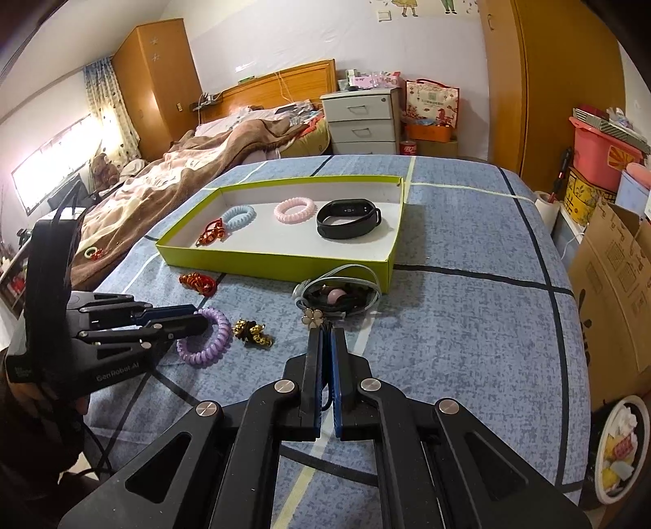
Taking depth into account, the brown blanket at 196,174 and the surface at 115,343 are 33.7 in apart.
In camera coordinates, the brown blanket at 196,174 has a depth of 31.1 in.
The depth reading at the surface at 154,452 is 1.6 in.
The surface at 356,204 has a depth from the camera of 10.2 in.
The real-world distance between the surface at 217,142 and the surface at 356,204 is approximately 57.6 in.
